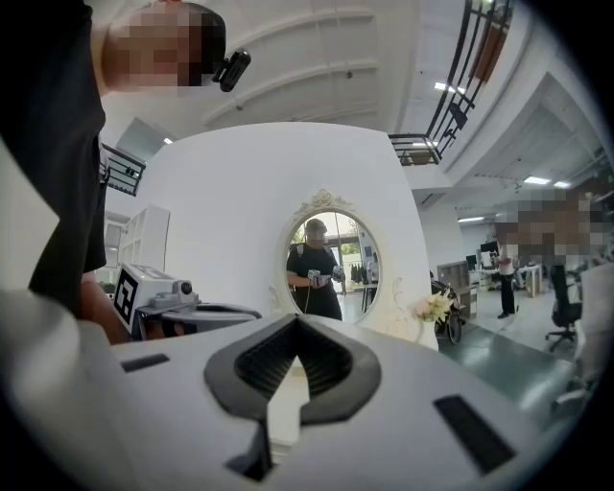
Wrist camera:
(1) how far is the spot at x=431, y=171 from the spot at x=249, y=230 in real life
No need to be exact.
Solution: Approximately 118 inches.
(2) What is the distance between the camera and the spot at x=201, y=163? No need to be exact.
Solution: Its depth is about 41 inches.
(3) How far would I have to move to get from the spot at x=285, y=248 to the spot at x=201, y=163 in a straight line? No need to be exact.
Solution: It comes to 46 inches.
(4) Measured from the camera, is the spot at x=285, y=248 farther than the spot at x=254, y=157? Yes or no?
Solution: No
